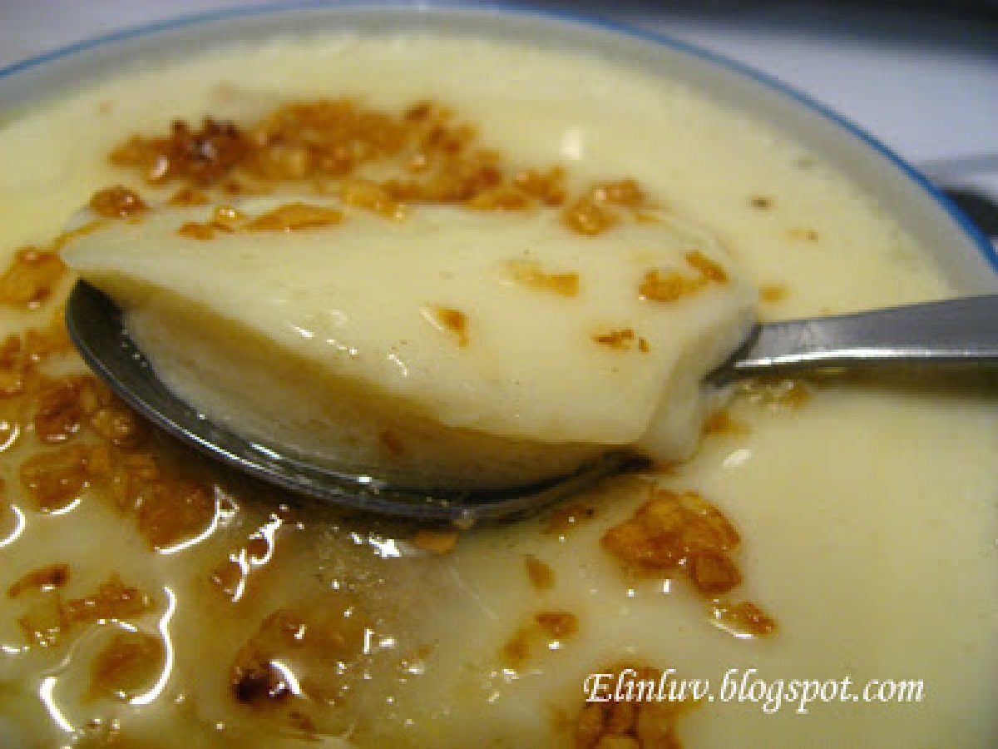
### The steamed egg custard near (x=430, y=328) is how far from the camera (cm)?
approximately 9.9 cm

### Tell me how far into the scene point (x=699, y=460) sits, measured from the camera. Answer in cm.
approximately 10.8 cm

### Compute the depth of point (x=723, y=497) in camera coordinates. Answer in cm.
approximately 10.6 cm

### Can you tell how far point (x=995, y=594) is from the camera (cm)?
approximately 10.1 cm

### Tell me the distance between the camera and point (x=567, y=462). Answer in cm.
approximately 10.4 cm

